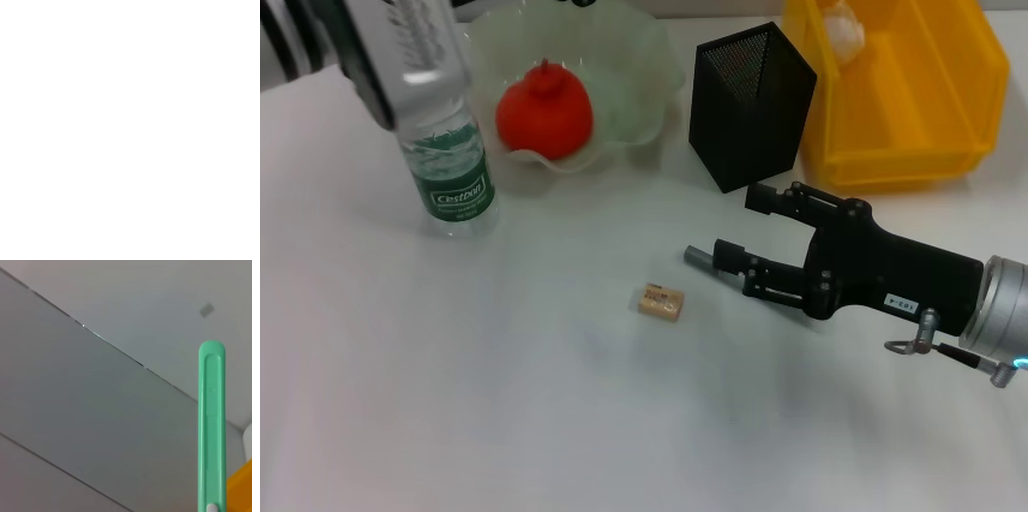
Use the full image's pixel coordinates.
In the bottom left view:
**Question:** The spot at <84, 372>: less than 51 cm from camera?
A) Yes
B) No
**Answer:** B

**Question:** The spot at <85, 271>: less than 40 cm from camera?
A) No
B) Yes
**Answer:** A

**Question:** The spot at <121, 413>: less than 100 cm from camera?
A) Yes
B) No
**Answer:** A

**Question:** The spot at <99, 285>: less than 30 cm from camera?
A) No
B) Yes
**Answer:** A

